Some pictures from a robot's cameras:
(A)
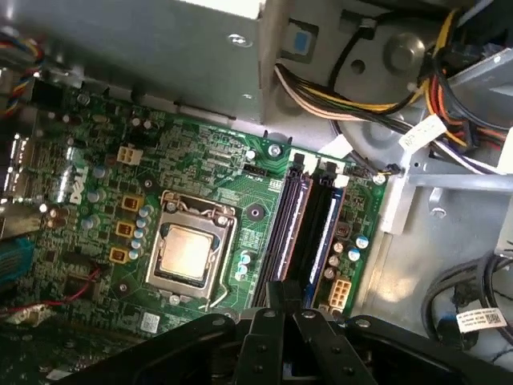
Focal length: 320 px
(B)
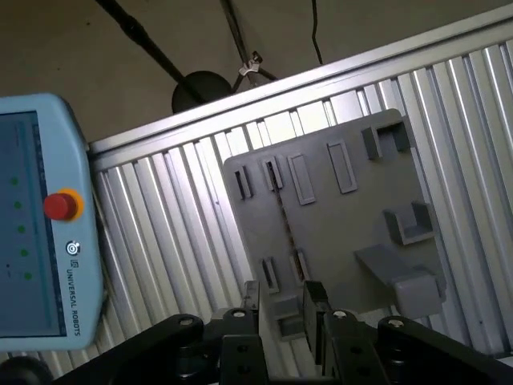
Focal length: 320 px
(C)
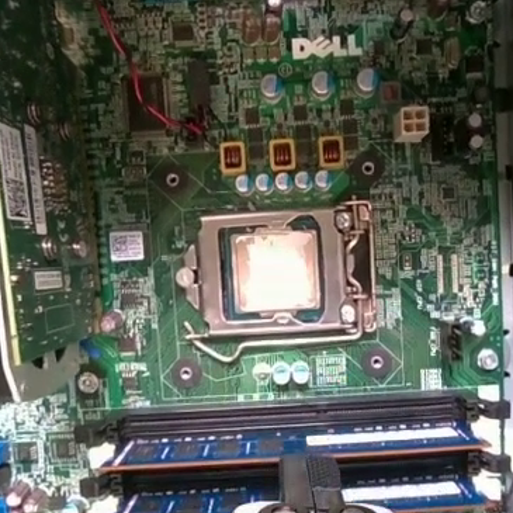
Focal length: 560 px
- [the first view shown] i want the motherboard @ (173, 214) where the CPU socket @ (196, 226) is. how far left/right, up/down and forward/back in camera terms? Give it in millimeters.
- right: 16 mm; down: 8 mm; back: 0 mm
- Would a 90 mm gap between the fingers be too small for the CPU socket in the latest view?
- no
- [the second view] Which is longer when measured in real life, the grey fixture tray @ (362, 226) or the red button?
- the grey fixture tray
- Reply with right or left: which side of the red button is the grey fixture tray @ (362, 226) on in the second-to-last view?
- right
